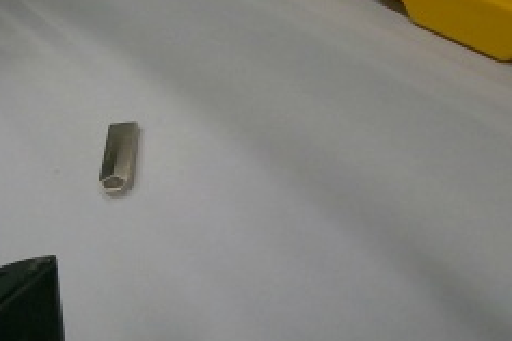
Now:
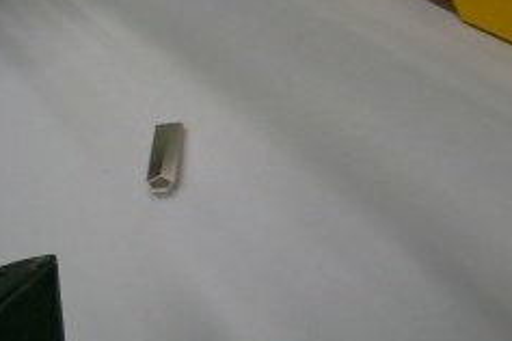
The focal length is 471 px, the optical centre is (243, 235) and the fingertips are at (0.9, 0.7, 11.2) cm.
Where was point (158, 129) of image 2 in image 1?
[111, 128]
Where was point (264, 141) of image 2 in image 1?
[221, 140]
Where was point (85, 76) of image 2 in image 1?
[38, 78]
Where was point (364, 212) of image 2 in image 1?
[326, 211]
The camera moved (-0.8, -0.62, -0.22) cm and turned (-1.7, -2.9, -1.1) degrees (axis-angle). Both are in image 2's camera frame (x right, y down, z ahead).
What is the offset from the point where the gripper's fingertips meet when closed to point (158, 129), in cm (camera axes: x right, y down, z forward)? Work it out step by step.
Same point in image 1: (111, 128)
Lens distortion: small
Without the rotation = (111, 128) rotated by (1.7, 2.9, 1.1) degrees = (138, 112)
Parallax in x = 138 - 158 = -20 px
Pixels from centre = 138 - 243 = -105 px
Depth = (focal length * move right - pixels from centre * move ahead) / parallax = (471 * (-0.8) - (-105) * (-0.22)) / (-20) = (-376.8 - 23.1) / (-20) = -399.9 / (-20) = 20.0 cm
Right of the camera = (x - centre x) * depth / focal length = (158 - 243) * 20.0 / 471 = -3.6 cm
Down from the camera = (y - centre y) * depth / focal length = (129 - 235) * 20.0 / 471 = -4.5 cm
From the fingertips = (right, down, depth) - fingertips = (-3.6, -4.5, 20.0) - (0.9, 0.7, 11.2) = (-4.5, -5.2, 8.8) cm
If I closed now, would that point be between the fingertips? no
